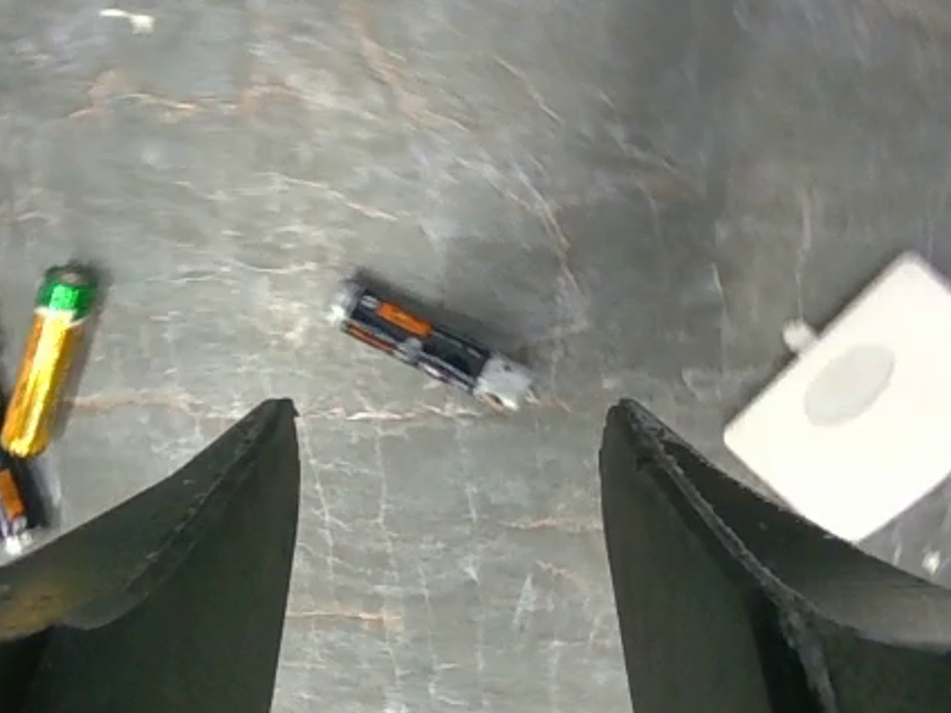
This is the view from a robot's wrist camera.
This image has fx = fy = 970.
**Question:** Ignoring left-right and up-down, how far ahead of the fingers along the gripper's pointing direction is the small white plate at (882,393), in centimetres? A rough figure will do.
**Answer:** 2

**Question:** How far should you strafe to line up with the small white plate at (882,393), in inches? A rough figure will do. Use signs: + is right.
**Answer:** 3

